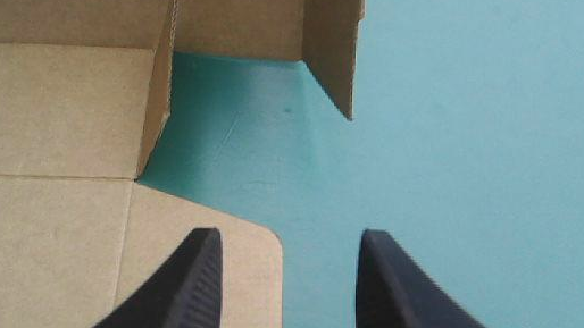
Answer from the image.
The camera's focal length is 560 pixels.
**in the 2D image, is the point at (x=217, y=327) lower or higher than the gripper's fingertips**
lower

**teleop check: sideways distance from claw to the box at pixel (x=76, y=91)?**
14.5 cm left

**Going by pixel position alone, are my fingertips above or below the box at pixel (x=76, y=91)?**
below

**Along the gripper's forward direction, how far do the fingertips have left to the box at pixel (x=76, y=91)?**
26.6 cm

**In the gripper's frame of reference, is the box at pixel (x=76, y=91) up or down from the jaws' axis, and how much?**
4.5 cm down

